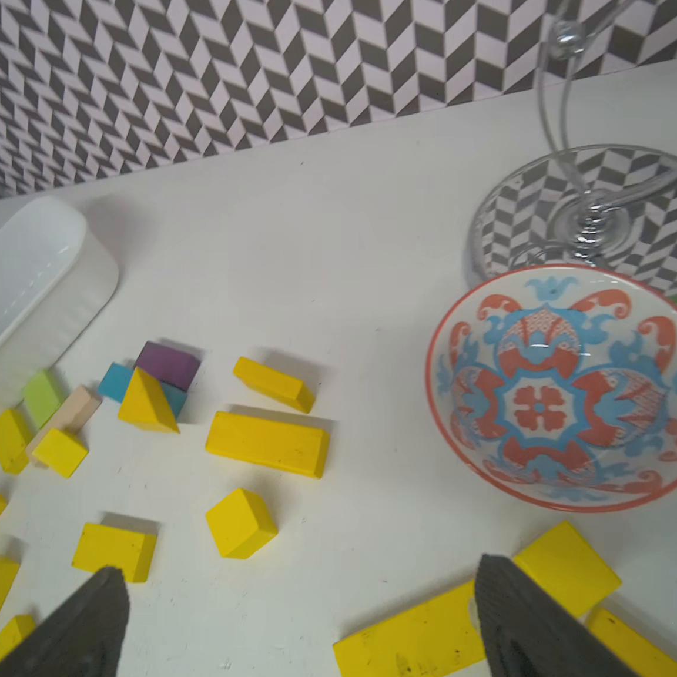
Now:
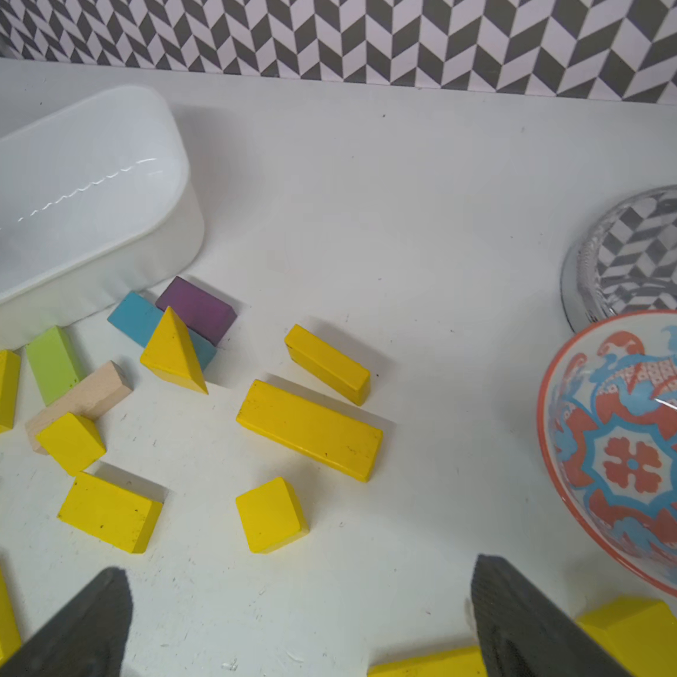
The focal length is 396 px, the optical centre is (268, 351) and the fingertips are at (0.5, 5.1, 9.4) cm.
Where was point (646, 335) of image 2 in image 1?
[514, 293]
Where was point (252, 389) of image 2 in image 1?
[215, 420]
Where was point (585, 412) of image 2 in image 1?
[491, 372]
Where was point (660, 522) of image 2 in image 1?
[568, 453]
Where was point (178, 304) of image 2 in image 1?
[149, 364]
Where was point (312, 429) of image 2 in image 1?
[266, 442]
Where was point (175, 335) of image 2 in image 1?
[143, 389]
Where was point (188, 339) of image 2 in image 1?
[159, 390]
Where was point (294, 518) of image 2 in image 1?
[252, 520]
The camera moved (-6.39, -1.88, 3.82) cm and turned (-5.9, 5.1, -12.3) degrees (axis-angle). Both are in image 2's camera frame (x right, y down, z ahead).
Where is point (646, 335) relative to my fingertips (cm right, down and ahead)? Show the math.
Same point in image 1: (514, 293)
Lens distortion: small
Without the rotation = (514, 293) rotated by (5.9, -5.1, 12.3) degrees = (481, 303)
Parallax in x = 481 − 646 = -165 px
Pixels from centre = 481 − 268 = 213 px
Depth = (focal length × move right − pixels from centre × move ahead) ÷ parallax = (396 × (-6.39) − 213 × 3.82) ÷ (-165) = (-2530.44 − 813.66) ÷ (-165) = -3344.1 ÷ (-165) = 20.3 cm
Right of the camera = (x − centre x) × depth ÷ focal length = (646 − 268) × 20.3 ÷ 396 = 19.4 cm
Down from the camera = (y − centre y) × depth ÷ focal length = (335 − 351) × 20.3 ÷ 396 = -0.8 cm
From the fingertips = (right, down, depth) − fingertips = (19.4, -0.8, 20.3) − (0.5, 5.1, 9.4) = (18.9, -5.9, 10.9) cm
Between the fingers? no
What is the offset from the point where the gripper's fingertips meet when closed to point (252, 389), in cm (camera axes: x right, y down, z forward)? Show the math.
Same point in image 1: (215, 420)
Lens distortion: small
Without the rotation = (215, 420) rotated by (5.9, -5.1, 12.3) degrees = (170, 363)
Parallax in x = 170 − 252 = -82 px
Pixels from centre = 170 − 268 = -98 px
Depth = (focal length × move right − pixels from centre × move ahead) ÷ parallax = (396 × (-6.39) − (-98) × 3.82) ÷ (-82) = (-2530.44 − (-374.36)) ÷ (-82) = -2156.08 ÷ (-82) = 26.3 cm
Right of the camera = (x − centre x) × depth ÷ focal length = (252 − 268) × 26.3 ÷ 396 = -1.1 cm
Down from the camera = (y − centre y) × depth ÷ focal length = (389 − 351) × 26.3 ÷ 396 = 2.5 cm
From the fingertips = (right, down, depth) − fingertips = (-1.1, 2.5, 26.3) − (0.5, 5.1, 9.4) = (-1.6, -2.6, 16.9) cm
Between the fingers? no
